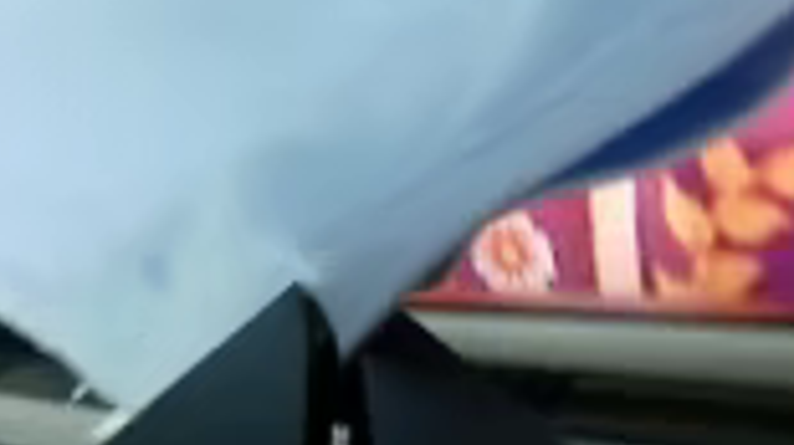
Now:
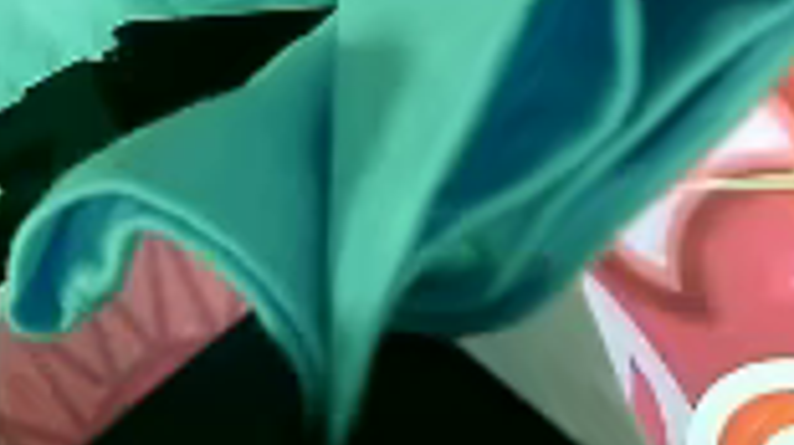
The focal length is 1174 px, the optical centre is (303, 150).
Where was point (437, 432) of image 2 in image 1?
on the gripper
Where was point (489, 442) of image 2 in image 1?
on the gripper
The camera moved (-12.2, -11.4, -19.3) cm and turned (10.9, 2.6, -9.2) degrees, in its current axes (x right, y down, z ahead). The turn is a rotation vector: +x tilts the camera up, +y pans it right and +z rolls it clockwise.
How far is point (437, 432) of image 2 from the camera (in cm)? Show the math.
In image 1: it moves with the camera, so can't triangulate
Depth ≈ 11.5 cm
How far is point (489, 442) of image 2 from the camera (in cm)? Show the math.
In image 1: it moves with the camera, so can't triangulate
Depth ≈ 11.2 cm
